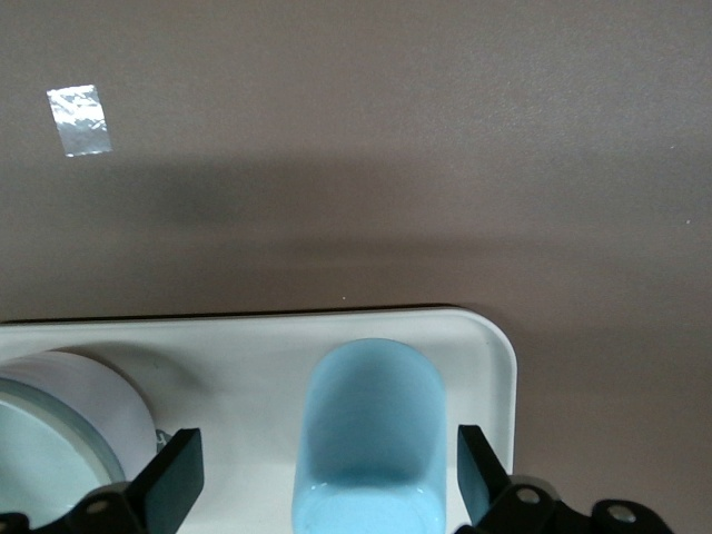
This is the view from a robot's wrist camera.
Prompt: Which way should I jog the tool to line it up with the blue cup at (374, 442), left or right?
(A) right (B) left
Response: (A)

